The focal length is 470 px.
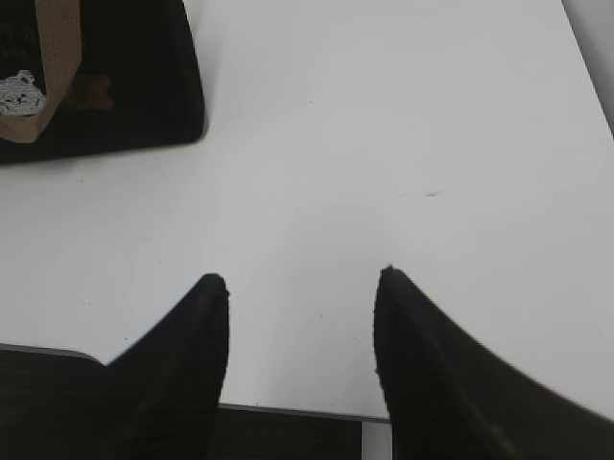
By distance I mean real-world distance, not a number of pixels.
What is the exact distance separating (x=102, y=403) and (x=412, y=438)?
0.06m

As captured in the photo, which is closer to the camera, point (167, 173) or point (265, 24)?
point (167, 173)

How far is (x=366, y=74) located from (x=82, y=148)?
26.2cm

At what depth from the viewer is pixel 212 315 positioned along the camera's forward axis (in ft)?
0.32

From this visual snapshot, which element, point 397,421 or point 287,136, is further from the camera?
point 287,136

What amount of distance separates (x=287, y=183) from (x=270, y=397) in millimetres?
166

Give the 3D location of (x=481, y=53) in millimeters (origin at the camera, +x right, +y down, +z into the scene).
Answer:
(173, -161, 477)

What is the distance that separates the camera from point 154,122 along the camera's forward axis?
381mm

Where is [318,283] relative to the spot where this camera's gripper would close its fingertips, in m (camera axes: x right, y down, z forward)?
(0.008, 0.026, 0.222)

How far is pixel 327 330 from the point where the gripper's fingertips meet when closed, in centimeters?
21.3

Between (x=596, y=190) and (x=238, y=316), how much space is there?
12.15 inches

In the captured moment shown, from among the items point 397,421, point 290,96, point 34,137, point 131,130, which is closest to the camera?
point 397,421

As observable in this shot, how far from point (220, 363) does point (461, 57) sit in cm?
44.5

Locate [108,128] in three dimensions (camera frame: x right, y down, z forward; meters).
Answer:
(-0.159, -0.067, 0.376)

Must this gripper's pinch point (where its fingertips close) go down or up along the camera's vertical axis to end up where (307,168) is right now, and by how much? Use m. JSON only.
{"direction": "up", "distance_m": 0.063}

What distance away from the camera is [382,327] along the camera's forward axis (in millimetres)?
114

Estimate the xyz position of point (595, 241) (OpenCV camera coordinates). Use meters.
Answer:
(0.222, 0.023, 0.369)

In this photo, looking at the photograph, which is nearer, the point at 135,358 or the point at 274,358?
the point at 135,358

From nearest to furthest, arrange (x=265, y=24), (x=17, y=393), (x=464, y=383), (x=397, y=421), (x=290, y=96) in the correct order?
(x=464, y=383) < (x=397, y=421) < (x=17, y=393) < (x=290, y=96) < (x=265, y=24)

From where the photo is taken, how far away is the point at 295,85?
446mm

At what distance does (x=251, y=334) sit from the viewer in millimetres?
322

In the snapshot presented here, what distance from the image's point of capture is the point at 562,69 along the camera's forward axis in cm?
46.8

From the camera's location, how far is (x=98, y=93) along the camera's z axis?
35.1 cm

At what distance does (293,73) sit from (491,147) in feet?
0.64

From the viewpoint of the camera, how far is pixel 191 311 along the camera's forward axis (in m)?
0.10

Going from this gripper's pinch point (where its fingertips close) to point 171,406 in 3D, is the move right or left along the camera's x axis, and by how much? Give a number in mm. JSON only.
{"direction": "left", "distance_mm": 19}

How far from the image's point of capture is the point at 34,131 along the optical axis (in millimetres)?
346
